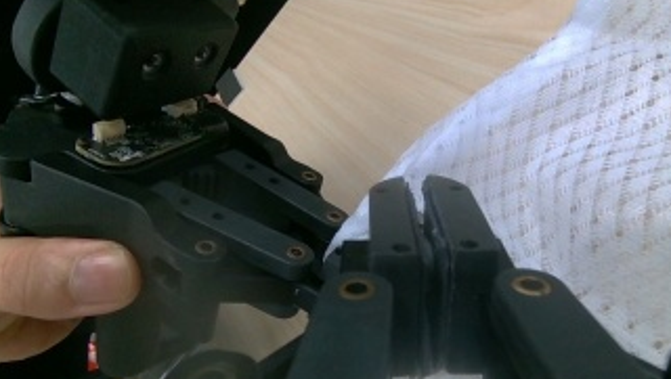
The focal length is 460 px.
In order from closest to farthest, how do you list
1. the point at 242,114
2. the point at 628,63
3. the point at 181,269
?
the point at 181,269 < the point at 628,63 < the point at 242,114

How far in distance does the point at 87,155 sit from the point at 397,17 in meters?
0.20

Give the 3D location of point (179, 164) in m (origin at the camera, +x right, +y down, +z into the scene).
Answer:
(-0.046, -0.008, 0.140)

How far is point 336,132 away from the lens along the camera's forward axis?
0.26 m

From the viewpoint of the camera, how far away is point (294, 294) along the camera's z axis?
12.0 centimetres

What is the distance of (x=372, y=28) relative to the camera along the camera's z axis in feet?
0.92

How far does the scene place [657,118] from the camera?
129 millimetres

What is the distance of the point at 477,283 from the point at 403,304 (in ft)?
0.04

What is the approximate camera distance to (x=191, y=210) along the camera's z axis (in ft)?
0.40

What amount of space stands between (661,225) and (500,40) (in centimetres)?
11.7

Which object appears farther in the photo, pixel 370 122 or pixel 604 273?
pixel 370 122

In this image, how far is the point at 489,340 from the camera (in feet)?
0.24

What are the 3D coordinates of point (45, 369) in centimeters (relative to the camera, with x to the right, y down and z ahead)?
(-79.0, 49.4, 131.4)

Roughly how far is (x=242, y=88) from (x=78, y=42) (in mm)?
260

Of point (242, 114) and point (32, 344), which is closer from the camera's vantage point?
point (32, 344)

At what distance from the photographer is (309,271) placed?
0.12 metres

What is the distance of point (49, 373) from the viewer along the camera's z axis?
1.32 meters
